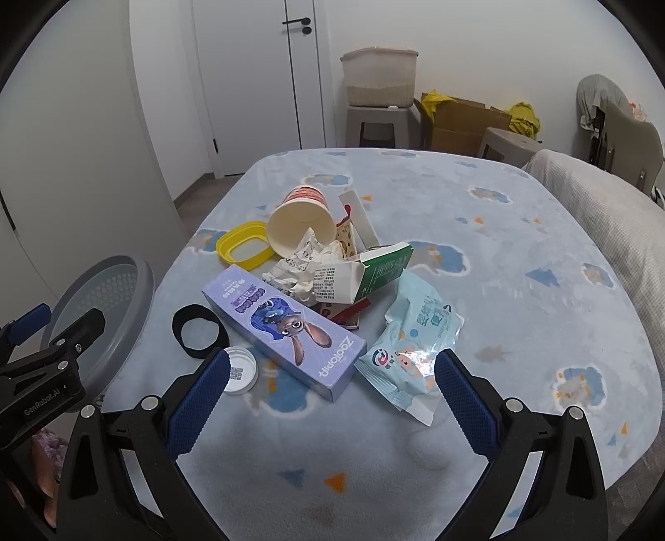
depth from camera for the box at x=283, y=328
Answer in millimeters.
181 millimeters from the camera.
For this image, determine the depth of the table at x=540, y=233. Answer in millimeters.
298 millimeters.
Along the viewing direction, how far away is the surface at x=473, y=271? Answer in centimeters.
It's 25.3 centimeters away.
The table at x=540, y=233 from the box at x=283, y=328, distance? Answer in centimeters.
I'd say 39.8 centimeters.
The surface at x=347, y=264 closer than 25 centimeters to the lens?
yes
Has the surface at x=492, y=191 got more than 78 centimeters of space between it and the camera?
no
